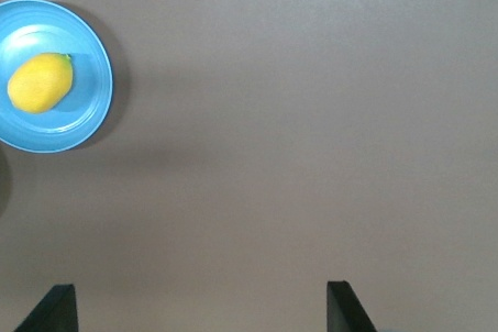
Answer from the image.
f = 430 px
(1) What left-right shift would put the TCP in line with the lemon? Round it. Don't use digits.
Solution: left twenty-two centimetres
(2) What's the along-axis gap between the gripper tips and the lemon? Round it. Don't use digits.
Solution: thirty-seven centimetres
(3) What vertical offset, in the gripper frame, lies between the lemon and the gripper's approach axis? Round it. Don't use digits.
Solution: up eight centimetres
